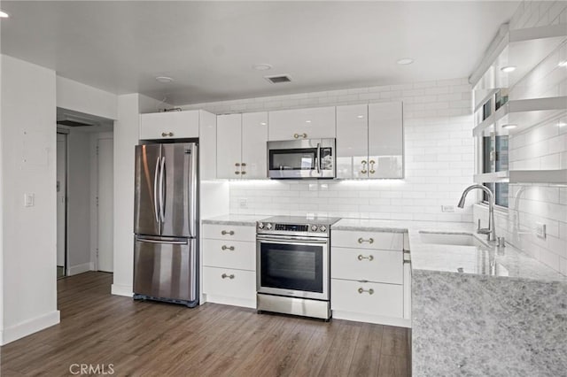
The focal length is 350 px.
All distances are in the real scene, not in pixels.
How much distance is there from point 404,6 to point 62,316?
160 inches

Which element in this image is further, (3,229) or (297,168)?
(297,168)

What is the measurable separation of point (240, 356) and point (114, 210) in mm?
2586

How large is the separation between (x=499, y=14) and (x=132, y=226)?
4093 millimetres

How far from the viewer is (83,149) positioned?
5488 millimetres

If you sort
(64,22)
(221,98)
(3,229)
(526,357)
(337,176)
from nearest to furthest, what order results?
(526,357) < (64,22) < (3,229) < (337,176) < (221,98)

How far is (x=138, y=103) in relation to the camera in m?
4.23

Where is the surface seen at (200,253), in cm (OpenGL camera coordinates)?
(-92, -72, -395)

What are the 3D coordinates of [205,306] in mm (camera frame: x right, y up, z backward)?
(-858, -1294, -3879)

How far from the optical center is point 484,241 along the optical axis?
253 centimetres

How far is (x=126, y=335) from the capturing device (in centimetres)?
312

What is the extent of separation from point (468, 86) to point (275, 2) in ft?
8.01

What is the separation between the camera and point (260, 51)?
9.68 ft

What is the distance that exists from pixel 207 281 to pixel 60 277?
2.65 m

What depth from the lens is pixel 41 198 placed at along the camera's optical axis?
3.29 m

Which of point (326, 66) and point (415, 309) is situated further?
point (326, 66)

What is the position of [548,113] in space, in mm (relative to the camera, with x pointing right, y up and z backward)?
(1337, 377, -1787)

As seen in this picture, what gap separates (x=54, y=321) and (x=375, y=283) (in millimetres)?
3053

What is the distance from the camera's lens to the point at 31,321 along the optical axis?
3.16m

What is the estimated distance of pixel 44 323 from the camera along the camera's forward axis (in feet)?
10.7

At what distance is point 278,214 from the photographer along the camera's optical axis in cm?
433

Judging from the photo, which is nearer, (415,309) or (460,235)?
(415,309)

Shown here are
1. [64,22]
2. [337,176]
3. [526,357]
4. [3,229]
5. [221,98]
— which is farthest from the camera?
[221,98]
